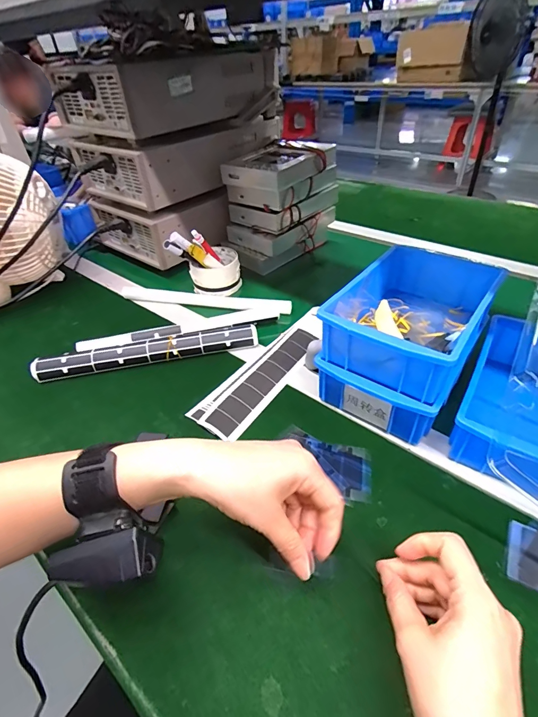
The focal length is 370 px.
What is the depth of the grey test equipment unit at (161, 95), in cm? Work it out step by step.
Edges: (55, 105), (275, 86)
True size ≈ 38.9 cm
Apparent size = sqrt((275 - 55)^2 + (105 - 86)^2) = 221 px
Depth = focal length * true size / apparent size = 370 * 38.9 / 221 = 65.1 cm
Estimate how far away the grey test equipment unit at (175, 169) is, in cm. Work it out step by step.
Edges: (74, 160), (280, 133)
True size ≈ 41.4 cm
Apparent size = sqrt((280 - 74)^2 + (160 - 133)^2) = 208 px
Depth = focal length * true size / apparent size = 370 * 41.4 / 208 = 73.6 cm
